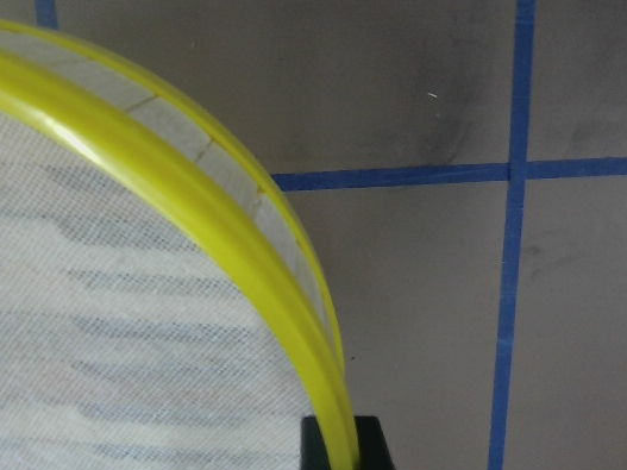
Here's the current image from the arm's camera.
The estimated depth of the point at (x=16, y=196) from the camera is 140 mm.
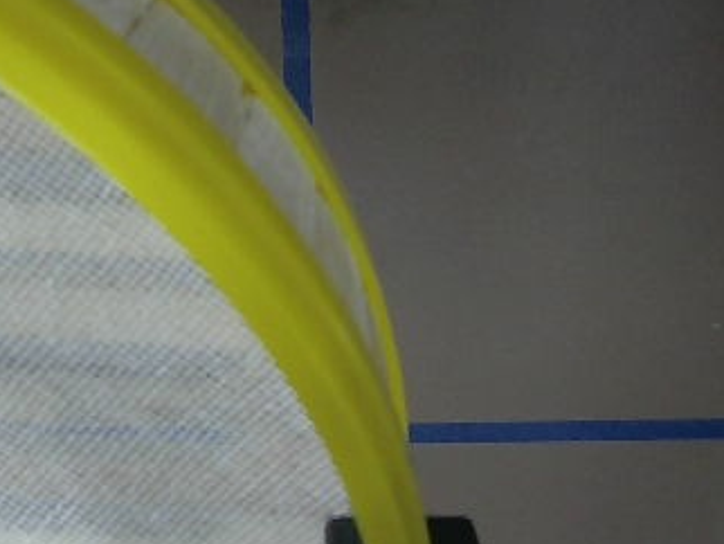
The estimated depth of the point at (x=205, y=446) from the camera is 156 mm.
